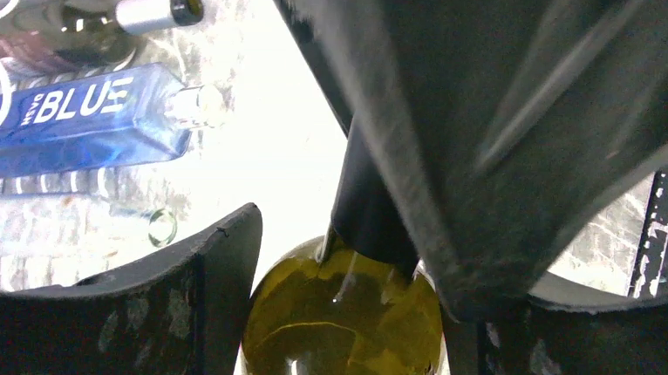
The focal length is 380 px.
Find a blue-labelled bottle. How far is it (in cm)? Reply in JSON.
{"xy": [114, 119], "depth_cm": 27.4}
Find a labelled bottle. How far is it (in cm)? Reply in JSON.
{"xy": [71, 29], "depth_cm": 32.4}
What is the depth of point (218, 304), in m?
0.10
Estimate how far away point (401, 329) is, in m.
0.10
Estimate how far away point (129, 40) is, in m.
0.34
